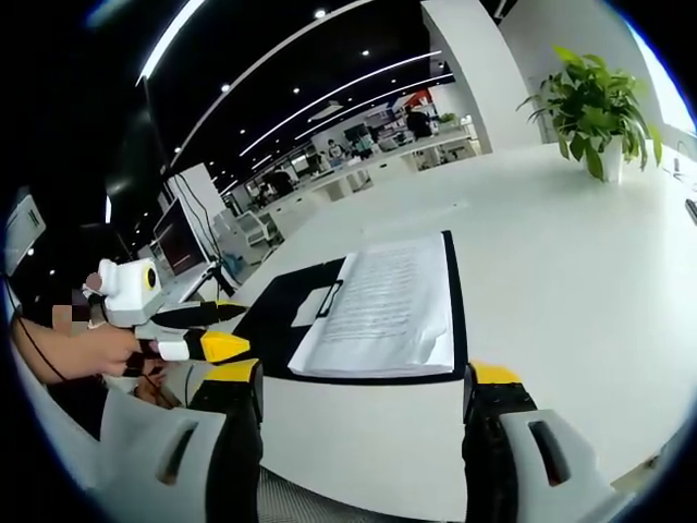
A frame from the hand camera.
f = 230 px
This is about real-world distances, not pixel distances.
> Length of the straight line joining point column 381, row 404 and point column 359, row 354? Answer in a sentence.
Point column 381, row 404 and point column 359, row 354 are 7.1 centimeters apart.
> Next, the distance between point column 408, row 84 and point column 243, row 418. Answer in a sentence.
Going straight from point column 408, row 84 to point column 243, row 418 covers 702.2 centimeters.
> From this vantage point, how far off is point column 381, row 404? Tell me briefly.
Point column 381, row 404 is at a depth of 20.6 centimeters.
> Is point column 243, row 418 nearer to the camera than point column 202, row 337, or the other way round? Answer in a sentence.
Of point column 202, row 337 and point column 243, row 418, the lower depth value goes to point column 243, row 418.
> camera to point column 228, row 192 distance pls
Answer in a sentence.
Looking through the camera, point column 228, row 192 is about 471.3 centimeters away.
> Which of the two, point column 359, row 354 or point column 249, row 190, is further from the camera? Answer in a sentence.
Looking at point column 359, row 354 and point column 249, row 190, the one further back is point column 249, row 190.
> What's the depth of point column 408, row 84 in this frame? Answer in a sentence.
From where the picture was taken, point column 408, row 84 is about 473.2 centimeters away.
